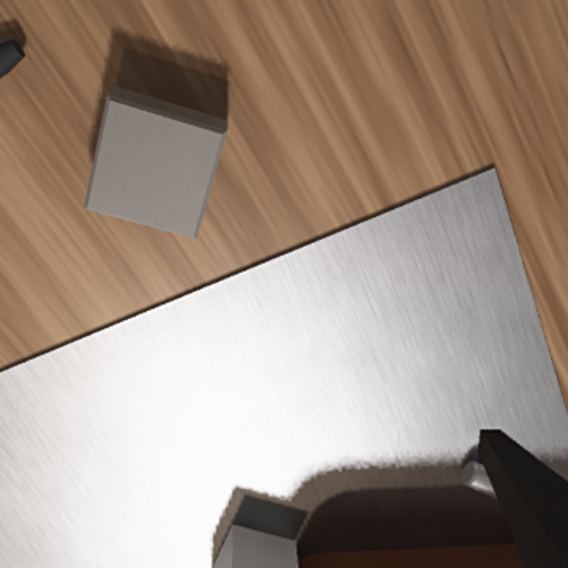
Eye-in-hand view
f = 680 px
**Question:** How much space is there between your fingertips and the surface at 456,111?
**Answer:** 141 mm

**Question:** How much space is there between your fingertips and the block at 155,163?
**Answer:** 103 mm

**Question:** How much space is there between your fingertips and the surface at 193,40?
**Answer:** 129 mm

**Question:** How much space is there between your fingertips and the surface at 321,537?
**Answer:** 179 mm

